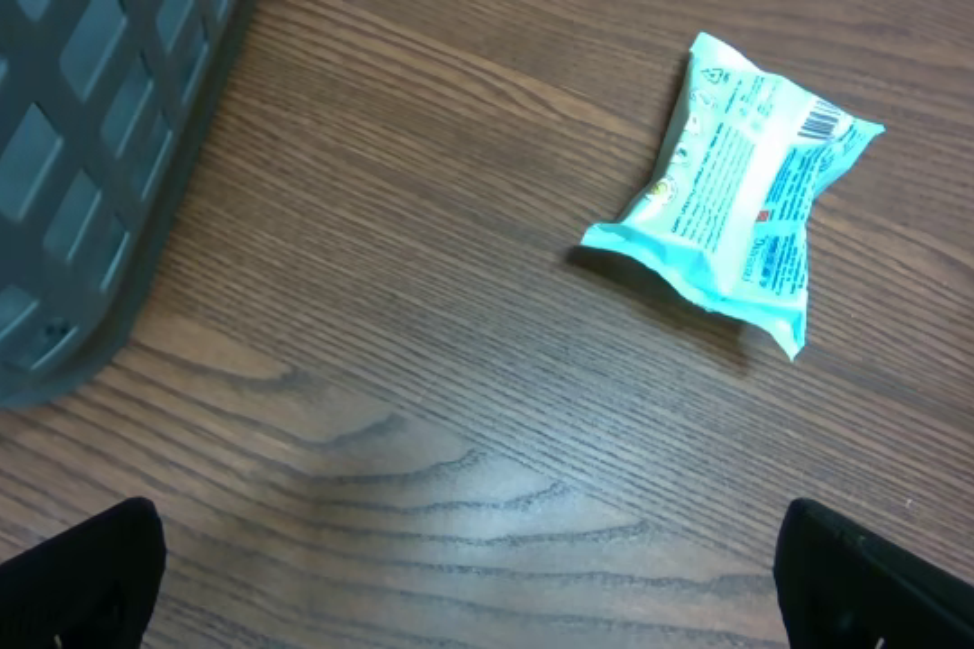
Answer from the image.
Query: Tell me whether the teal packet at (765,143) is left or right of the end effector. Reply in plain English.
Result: Right, that's it.
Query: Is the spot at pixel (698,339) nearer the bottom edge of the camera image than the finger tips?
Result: No.
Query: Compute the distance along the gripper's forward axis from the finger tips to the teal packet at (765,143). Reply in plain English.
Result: The teal packet at (765,143): 16.7cm.
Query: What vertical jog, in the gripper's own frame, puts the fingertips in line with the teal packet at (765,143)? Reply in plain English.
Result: Target offset 3.6cm up.
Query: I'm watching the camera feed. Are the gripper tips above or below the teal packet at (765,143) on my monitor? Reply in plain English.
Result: In the photo, the gripper tips are below the teal packet at (765,143).
